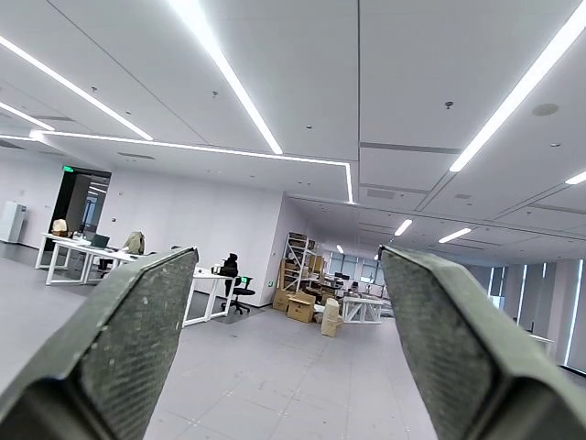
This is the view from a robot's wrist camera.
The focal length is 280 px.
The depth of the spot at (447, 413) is 6.5cm.
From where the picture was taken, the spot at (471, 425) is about 5.8cm away.
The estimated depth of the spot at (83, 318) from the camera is 5.8cm.
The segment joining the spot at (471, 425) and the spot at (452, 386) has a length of 0.8cm.
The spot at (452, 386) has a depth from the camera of 6.4cm.
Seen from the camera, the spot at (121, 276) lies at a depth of 6.7cm.
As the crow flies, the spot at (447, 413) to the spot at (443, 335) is 1.8cm.
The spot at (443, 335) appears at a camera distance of 6.6cm.
